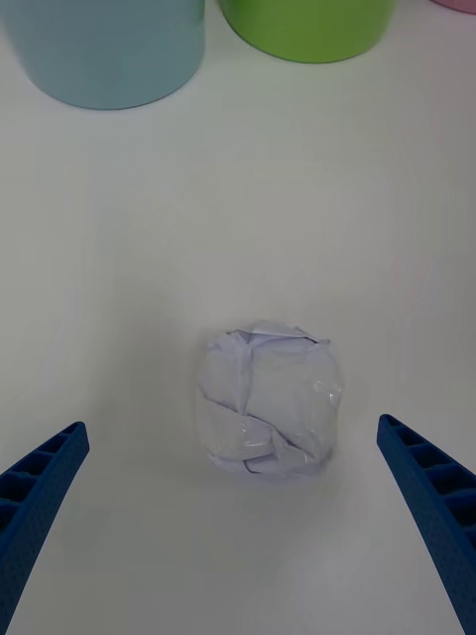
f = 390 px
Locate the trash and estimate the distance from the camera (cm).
(269, 401), 17 centimetres

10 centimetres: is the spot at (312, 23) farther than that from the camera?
yes

